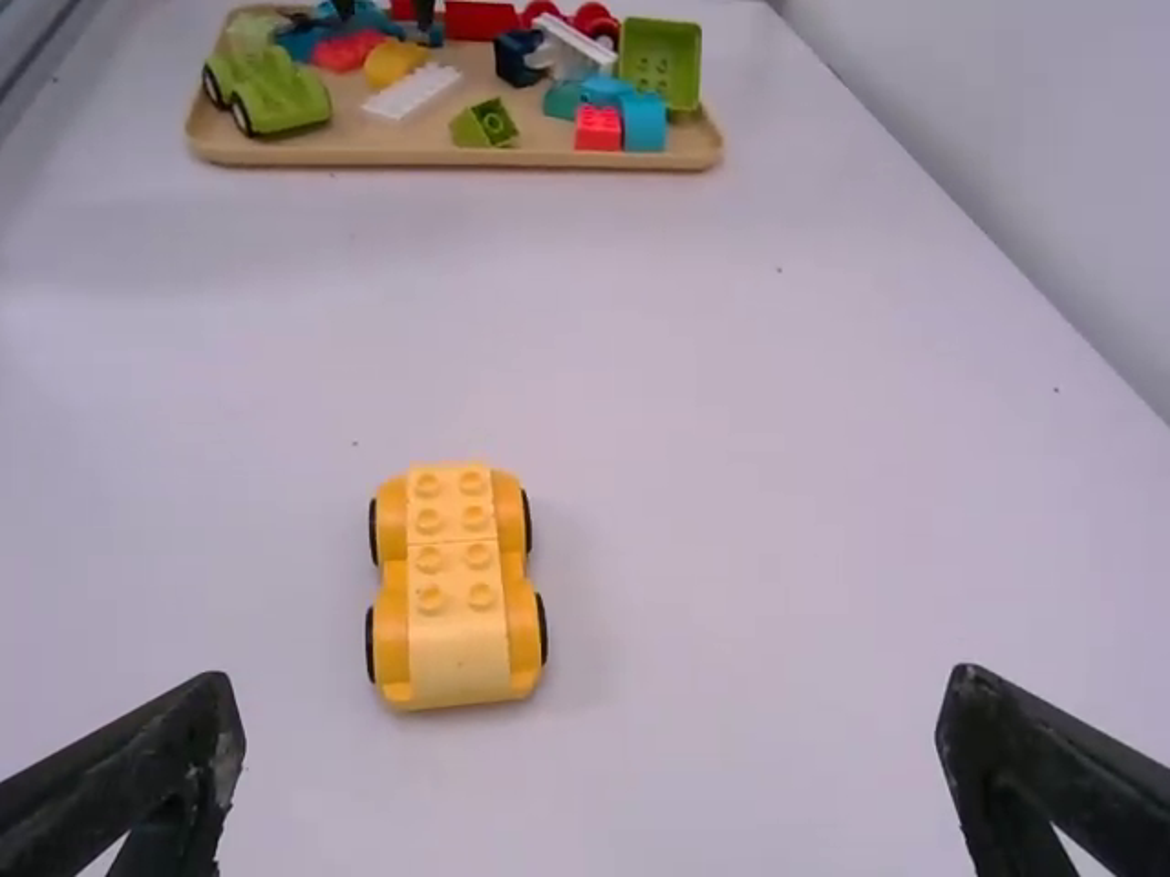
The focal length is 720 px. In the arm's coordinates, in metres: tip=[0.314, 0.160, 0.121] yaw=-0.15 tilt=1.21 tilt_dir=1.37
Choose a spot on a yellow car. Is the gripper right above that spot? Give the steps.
Yellow car: pixel (456, 587)
Where the gripper would land: below the image
Offset right in the image ~ -0.031 m
Offset up in the image ~ 0.089 m
Image right, in the arm's axes = (cos(yaw), sin(yaw)) = (cos(-0.15), sin(-0.15)) = (0.989, -0.149)
Image up, in the arm's axes = (-sin(yaw), cos(yaw)) = (0.149, 0.989)
Move = offset right * image right + offset up * image up = -0.031 * (0.989, -0.149) + 0.089 * (0.149, 0.989) = (-0.017, 0.093) m
Target = tip + move = (0.314, 0.160) + (-0.017, 0.093) = (0.297, 0.253) m
Length of the move = sqrt((-0.017)**2 + 0.093**2) = 0.095 m
Lined up (within 0.02 m)? 0.095 >= 0.02, so no
